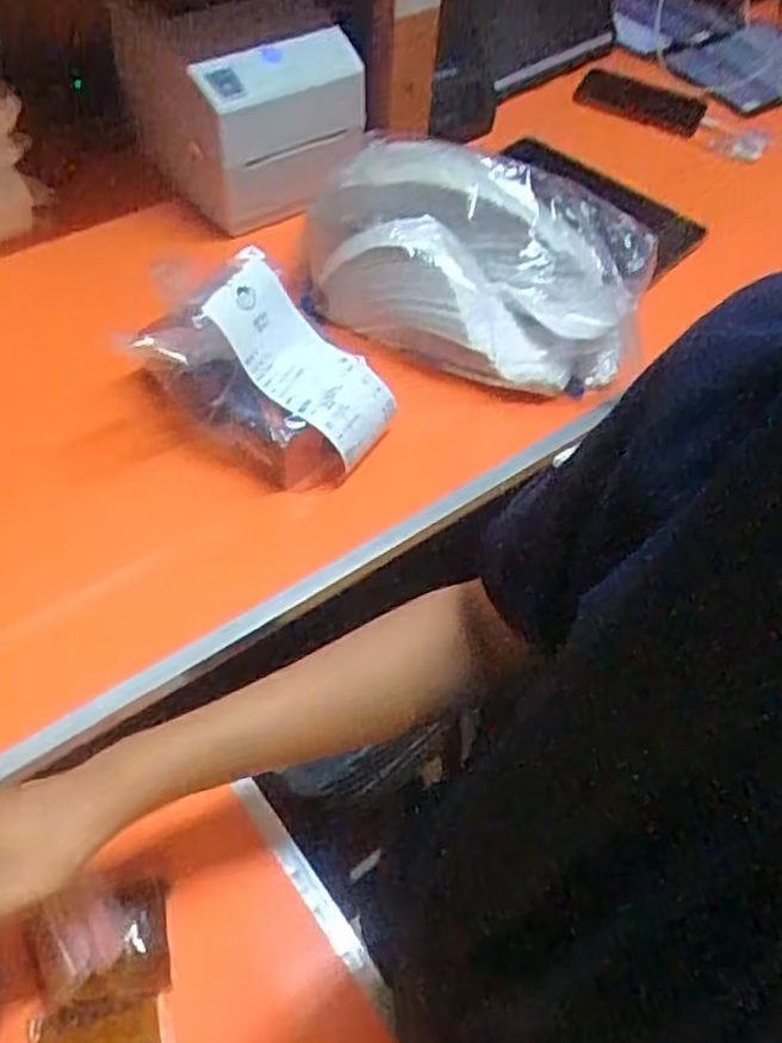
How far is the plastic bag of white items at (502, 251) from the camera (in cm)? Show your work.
Endpoints: (307, 213), (636, 314)
Actual span: about 31.6 cm
Apparent span = sqrt((636 - 307)^2 + (314 - 213)^2) = 344 px
Focal length: about 820 px
Distance = focal length * actual span / apparent span = 820 * 31.6 / 344 = 75.3 cm
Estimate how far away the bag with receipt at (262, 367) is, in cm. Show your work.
Endpoints: (181, 294), (350, 472)
Actual span: about 19.8 cm
Apparent span = sqrt((350 - 181)^2 + (472 - 294)^2) = 245 px
Distance = focal length * actual span / apparent span = 820 * 19.8 / 245 = 66.3 cm
